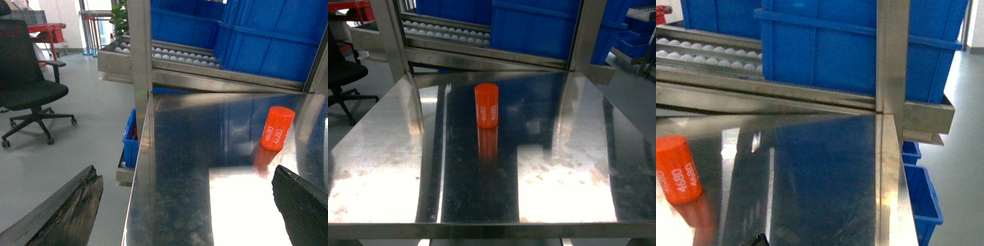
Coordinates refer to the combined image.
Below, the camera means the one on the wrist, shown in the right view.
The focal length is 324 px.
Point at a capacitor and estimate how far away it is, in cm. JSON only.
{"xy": [676, 171], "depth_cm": 41.8}
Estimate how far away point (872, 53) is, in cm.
75.4
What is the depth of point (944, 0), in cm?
69.3
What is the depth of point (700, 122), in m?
0.70
